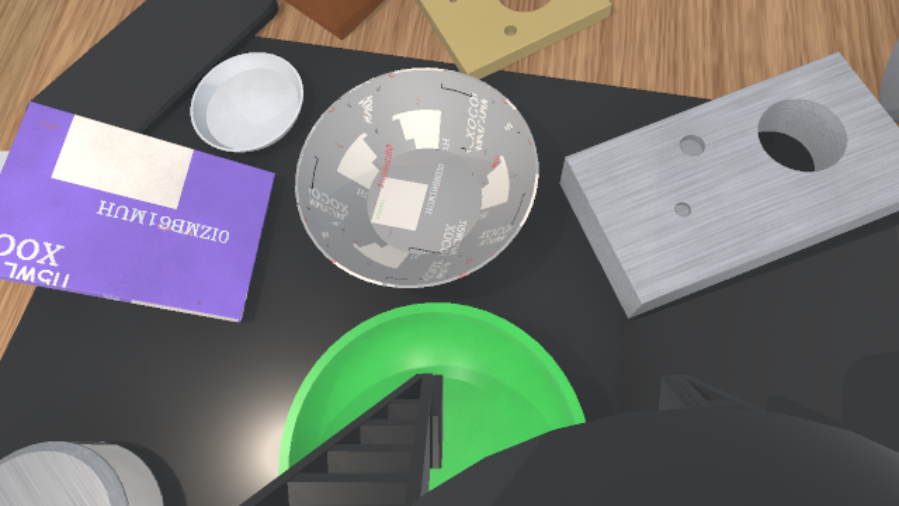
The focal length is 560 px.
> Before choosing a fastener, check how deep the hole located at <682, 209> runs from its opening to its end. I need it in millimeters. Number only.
3
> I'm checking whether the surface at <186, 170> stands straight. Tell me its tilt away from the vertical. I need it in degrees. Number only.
57
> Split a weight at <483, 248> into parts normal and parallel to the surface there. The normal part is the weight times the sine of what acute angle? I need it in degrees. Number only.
38
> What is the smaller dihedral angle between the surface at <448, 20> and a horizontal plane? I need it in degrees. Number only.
0
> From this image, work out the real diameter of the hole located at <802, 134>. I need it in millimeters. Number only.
40
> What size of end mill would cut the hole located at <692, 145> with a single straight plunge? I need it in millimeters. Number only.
12
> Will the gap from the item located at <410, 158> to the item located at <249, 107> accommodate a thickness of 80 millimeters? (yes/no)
No
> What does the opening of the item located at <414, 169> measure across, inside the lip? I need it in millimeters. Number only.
118
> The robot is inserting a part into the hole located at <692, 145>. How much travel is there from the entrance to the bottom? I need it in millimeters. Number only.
5
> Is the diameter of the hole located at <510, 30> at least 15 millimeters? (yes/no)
No
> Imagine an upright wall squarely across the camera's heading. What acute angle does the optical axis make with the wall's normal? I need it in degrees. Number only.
70
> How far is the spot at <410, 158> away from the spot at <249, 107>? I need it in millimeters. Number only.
107
